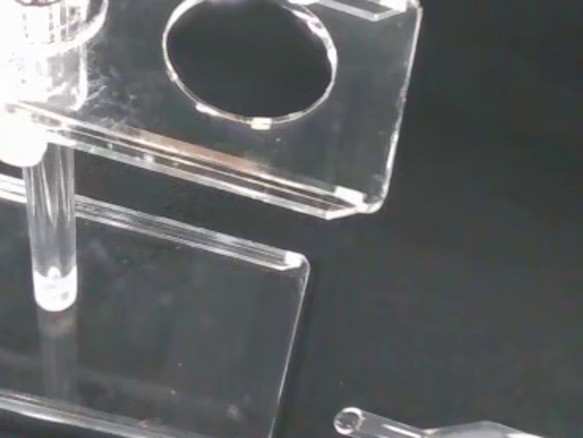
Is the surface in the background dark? Yes, the background surface is dark.
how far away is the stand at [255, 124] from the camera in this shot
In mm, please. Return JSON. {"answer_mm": 246}
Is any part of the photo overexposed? Yes, the upper left area is washed out by bright light.
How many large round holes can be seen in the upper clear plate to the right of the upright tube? There is one large round hole.
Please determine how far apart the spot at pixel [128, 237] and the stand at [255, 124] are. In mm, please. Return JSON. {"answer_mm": 200}
